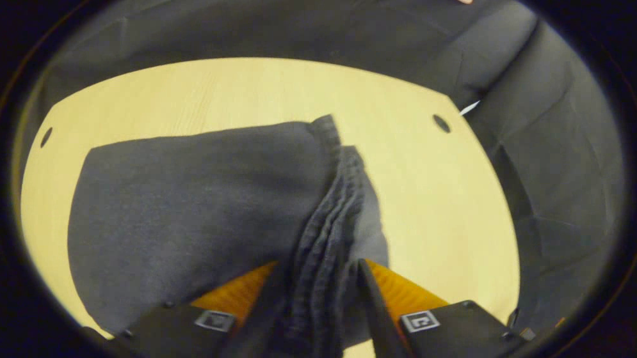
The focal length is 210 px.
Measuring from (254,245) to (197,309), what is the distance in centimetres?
10.0

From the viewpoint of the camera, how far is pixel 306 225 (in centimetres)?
18.5

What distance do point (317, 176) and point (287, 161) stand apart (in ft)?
0.124

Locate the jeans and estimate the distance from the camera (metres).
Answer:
(193,217), 0.153 metres

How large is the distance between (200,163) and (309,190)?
122 millimetres

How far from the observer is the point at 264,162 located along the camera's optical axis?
21.1 cm

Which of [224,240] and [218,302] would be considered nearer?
[218,302]

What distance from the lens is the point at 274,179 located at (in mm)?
202

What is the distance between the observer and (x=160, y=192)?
15.6 centimetres

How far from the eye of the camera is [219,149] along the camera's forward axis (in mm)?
206

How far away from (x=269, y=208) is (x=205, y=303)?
11.9 centimetres

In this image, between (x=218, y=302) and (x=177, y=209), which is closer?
(x=218, y=302)

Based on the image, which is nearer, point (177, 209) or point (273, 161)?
point (177, 209)

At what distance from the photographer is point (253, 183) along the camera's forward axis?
191mm

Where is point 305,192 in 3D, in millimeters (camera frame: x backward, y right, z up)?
(-206, -14, -15)

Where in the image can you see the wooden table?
(417, 204)

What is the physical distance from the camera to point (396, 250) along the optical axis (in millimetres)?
245

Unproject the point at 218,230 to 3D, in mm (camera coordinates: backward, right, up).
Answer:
(-155, -86, -51)

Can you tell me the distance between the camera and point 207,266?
0.445ft
